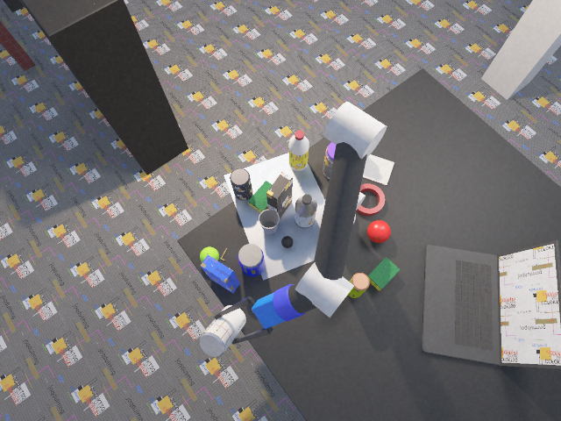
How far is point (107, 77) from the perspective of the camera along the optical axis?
1.755 metres

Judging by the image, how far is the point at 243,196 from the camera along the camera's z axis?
138.0 centimetres

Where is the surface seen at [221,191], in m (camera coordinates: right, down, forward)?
(-0.357, -0.114, 2.443)

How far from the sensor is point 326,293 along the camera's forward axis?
787 mm

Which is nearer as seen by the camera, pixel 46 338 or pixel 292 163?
pixel 292 163

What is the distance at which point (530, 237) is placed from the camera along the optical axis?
1.353 m

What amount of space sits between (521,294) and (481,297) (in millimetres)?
113

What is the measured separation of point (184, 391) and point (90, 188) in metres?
1.318

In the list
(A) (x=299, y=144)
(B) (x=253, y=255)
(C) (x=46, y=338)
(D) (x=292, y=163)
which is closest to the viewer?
(B) (x=253, y=255)

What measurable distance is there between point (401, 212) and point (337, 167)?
2.260 feet

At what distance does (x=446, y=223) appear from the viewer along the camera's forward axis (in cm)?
137.6

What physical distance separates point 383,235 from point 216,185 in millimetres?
1384

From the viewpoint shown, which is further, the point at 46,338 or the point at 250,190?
the point at 46,338

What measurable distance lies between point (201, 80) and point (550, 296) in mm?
2369

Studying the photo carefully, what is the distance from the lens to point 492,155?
1470mm

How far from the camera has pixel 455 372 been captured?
47.32 inches

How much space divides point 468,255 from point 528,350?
32.0cm

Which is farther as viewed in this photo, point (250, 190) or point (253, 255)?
point (250, 190)

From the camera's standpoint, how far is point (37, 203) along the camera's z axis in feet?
7.978

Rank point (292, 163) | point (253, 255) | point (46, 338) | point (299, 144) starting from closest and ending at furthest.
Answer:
point (253, 255) < point (299, 144) < point (292, 163) < point (46, 338)

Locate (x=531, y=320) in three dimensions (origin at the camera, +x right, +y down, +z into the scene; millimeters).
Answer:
(706, 309, 1137)

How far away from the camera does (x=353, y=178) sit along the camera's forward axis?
77.5 cm

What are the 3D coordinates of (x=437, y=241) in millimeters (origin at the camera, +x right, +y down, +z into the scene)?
(526, 104, 1353)
